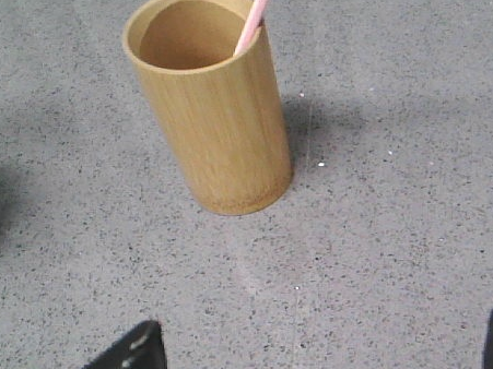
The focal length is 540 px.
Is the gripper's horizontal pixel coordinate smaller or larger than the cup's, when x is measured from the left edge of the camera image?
Larger
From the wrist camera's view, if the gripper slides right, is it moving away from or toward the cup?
Away from
